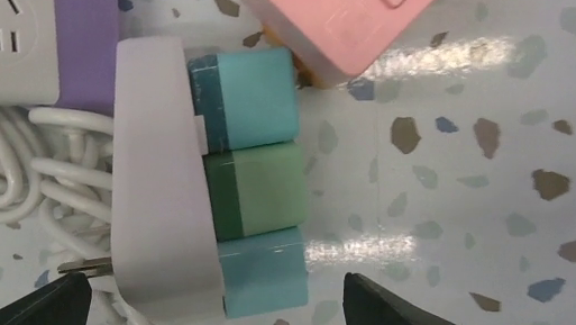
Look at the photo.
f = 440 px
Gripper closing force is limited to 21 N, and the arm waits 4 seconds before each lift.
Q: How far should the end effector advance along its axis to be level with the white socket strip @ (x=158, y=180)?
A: 20 mm ahead.
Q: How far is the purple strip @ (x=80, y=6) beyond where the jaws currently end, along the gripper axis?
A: The purple strip @ (x=80, y=6) is 110 mm ahead.
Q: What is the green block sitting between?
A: Two teal-blue blocks
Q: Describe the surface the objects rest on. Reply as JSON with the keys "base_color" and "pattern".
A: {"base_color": "light grey", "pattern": "scattered brown, blue and grey-green flecks"}
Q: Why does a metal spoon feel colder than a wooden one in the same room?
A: Metal conducts heat away from your hand faster than wood does.
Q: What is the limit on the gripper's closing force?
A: The gripper's closing force is limited to 21 N.
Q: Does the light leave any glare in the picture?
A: Yes, there are bright reflections on the speckled surface.
